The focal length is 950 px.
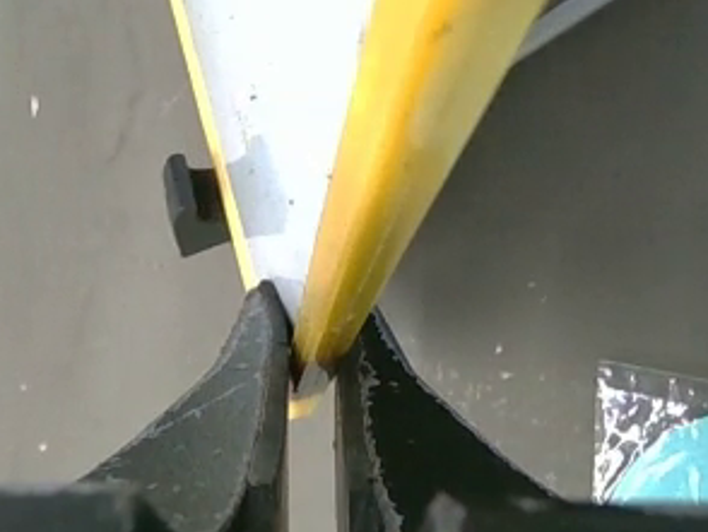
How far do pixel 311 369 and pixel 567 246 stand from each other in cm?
8.5

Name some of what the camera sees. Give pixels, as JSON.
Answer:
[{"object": "small black clips", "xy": [196, 205]}]

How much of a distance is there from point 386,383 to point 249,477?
0.094 ft

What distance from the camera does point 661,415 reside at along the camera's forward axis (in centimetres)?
17.2

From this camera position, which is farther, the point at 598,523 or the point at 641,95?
the point at 641,95

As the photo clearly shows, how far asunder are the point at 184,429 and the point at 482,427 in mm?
113

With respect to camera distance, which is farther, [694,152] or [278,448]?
[694,152]

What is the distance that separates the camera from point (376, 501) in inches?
3.01

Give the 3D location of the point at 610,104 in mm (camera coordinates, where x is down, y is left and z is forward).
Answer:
(-30, -48, 174)

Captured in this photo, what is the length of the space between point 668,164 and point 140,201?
0.493ft

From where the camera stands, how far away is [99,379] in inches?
10.98

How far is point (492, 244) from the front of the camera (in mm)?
192

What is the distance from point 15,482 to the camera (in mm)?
310

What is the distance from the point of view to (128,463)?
85mm

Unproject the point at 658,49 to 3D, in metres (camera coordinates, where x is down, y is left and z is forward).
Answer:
(-0.039, -0.055, 0.167)

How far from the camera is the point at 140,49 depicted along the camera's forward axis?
261 mm

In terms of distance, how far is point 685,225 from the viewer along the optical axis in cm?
16.7

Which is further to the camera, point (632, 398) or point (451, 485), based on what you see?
point (632, 398)
